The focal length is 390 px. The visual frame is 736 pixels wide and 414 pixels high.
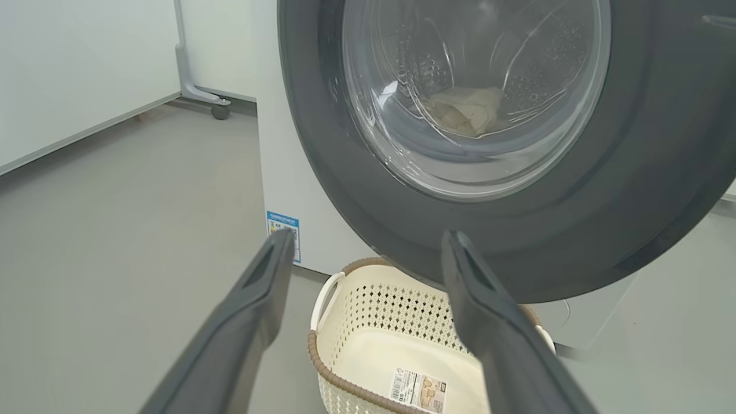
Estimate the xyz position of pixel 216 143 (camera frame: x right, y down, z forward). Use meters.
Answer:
(-0.497, -0.208, 1.248)

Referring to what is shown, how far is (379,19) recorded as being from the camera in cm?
49.2

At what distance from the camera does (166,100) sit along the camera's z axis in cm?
145.1

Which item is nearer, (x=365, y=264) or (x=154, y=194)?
(x=365, y=264)

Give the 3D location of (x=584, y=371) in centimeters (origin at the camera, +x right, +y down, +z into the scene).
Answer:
(35.6, 27.2, 64.5)

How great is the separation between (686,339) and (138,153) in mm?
1450

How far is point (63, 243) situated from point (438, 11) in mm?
891

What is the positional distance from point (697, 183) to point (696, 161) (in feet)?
0.050

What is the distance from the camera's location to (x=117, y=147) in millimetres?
1199

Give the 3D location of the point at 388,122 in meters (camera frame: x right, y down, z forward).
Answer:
(0.028, -0.120, 0.541)

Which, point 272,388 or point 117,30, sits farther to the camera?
point 117,30

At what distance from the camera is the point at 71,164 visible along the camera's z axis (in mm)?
1093

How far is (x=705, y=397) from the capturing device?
24.51 inches

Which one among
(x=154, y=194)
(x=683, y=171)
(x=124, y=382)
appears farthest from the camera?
(x=154, y=194)

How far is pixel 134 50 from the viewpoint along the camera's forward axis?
4.039ft

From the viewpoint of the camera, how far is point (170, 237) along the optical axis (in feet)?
2.816

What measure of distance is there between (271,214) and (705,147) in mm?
616

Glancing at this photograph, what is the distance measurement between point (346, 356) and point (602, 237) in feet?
1.485

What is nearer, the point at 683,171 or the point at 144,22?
the point at 683,171

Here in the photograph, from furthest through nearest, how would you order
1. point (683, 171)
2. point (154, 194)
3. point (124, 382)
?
point (154, 194), point (124, 382), point (683, 171)

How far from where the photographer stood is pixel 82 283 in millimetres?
733

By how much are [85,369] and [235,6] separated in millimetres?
1199

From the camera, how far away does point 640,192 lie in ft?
0.902
